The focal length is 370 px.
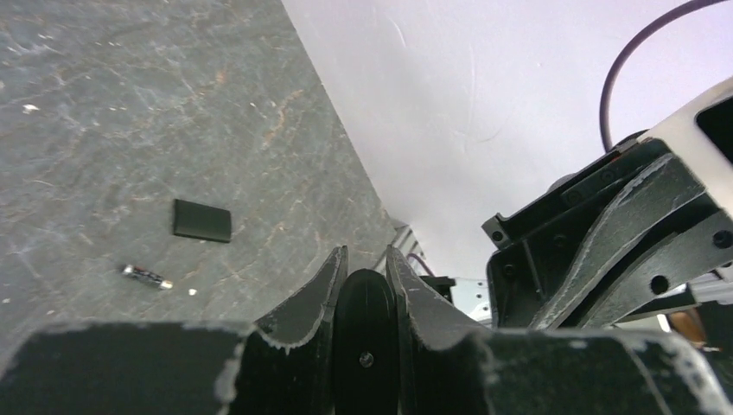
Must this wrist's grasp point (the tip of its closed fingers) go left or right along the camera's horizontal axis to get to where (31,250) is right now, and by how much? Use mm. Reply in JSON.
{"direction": "left", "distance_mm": 249}

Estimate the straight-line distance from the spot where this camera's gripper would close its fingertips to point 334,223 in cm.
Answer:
46.8

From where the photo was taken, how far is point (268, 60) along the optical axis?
1.993ft

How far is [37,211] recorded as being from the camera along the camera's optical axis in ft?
0.926

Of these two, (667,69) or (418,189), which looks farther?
(418,189)

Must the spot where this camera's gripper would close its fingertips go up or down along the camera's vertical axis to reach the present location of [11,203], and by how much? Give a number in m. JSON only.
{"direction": "up", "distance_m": 0.023}

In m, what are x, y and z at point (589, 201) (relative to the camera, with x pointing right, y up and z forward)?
(0.107, 0.003, 0.183)

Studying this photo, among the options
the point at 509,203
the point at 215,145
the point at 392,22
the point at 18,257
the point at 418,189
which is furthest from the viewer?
the point at 418,189

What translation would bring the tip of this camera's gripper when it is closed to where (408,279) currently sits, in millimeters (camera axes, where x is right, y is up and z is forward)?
(13, -1, -41)

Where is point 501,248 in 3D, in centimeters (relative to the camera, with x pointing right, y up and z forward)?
(7.3, -2.3, 21.1)

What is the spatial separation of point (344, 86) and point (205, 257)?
0.508 metres

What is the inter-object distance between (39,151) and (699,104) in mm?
441

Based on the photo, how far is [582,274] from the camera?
0.501 ft

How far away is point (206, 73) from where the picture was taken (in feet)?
1.574

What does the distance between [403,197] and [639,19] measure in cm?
51.0

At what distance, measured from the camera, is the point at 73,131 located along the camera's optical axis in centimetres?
32.2

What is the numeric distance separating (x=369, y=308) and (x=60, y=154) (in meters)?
0.344

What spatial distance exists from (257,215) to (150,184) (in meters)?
0.135

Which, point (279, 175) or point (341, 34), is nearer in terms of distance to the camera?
point (279, 175)

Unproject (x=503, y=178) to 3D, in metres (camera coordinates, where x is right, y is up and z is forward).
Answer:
(0.261, 0.058, 0.741)

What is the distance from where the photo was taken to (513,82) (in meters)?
0.670

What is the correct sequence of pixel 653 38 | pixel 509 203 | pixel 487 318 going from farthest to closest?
pixel 509 203, pixel 653 38, pixel 487 318

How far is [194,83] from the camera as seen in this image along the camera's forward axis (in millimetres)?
457

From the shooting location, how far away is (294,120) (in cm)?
61.2

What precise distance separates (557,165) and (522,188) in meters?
0.076

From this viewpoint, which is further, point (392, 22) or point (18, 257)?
point (392, 22)

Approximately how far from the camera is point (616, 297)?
15.4 cm
